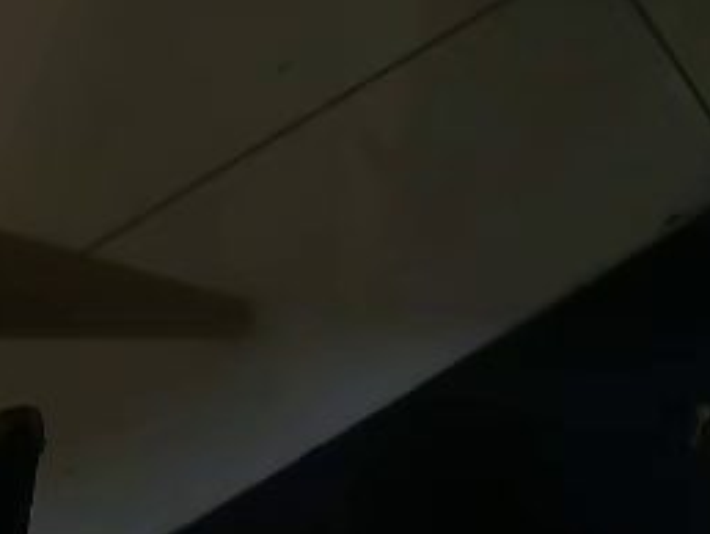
Query: How far away does pixel 345,50 sit from the point where this was shot? Roughly is fine.
Result: In this image, the depth of pixel 345,50 is roughly 75 cm.
Query: How far away does pixel 513,298 sit from the point where this was shot? Roughly is fine.
Result: In this image, the depth of pixel 513,298 is roughly 71 cm.
Query: How far away does pixel 394,295 sit from the point where this was shot? Roughly is fine.
Result: In this image, the depth of pixel 394,295 is roughly 71 cm.
Query: How far away does pixel 326,53 sit from the point where this was shot? Roughly is fine.
Result: In this image, the depth of pixel 326,53 is roughly 75 cm.
Query: How far away does pixel 686,9 sit from the point where this was shot? Roughly is fine.
Result: In this image, the depth of pixel 686,9 is roughly 74 cm.
Query: How far away does pixel 535,350 sit from the point where this was shot? Roughly is fine.
Result: In this image, the depth of pixel 535,350 is roughly 70 cm.
